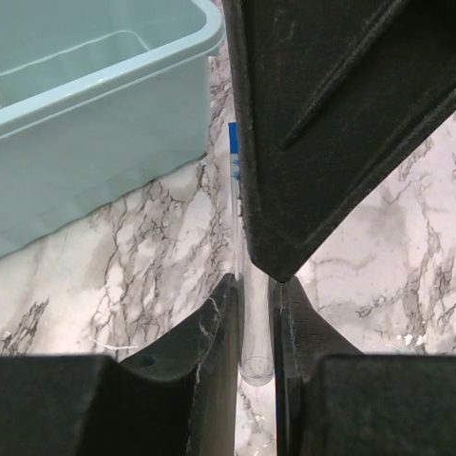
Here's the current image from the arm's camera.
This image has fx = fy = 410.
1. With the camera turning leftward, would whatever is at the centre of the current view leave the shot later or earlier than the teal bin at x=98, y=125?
earlier
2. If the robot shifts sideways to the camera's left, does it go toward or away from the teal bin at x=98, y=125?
toward
